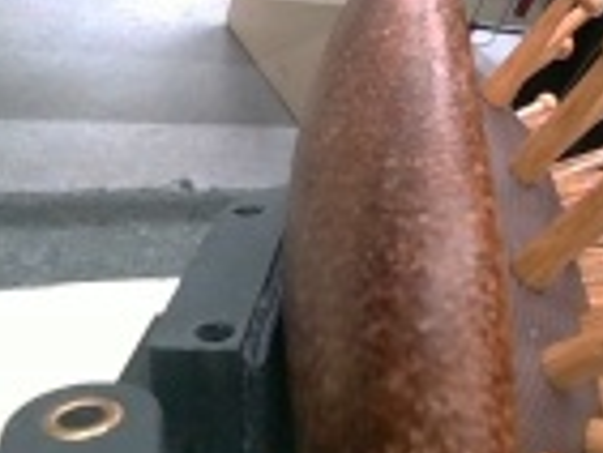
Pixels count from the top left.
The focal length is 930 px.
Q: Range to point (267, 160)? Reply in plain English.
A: Depth: 1725 mm.
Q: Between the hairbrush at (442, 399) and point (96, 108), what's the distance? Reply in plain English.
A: About 1687 mm apart.
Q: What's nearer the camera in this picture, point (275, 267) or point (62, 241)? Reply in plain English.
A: Point (275, 267) sits closer.
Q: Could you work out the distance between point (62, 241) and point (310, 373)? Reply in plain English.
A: Around 1360 mm.
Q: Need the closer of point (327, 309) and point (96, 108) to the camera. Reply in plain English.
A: Point (327, 309), I think.
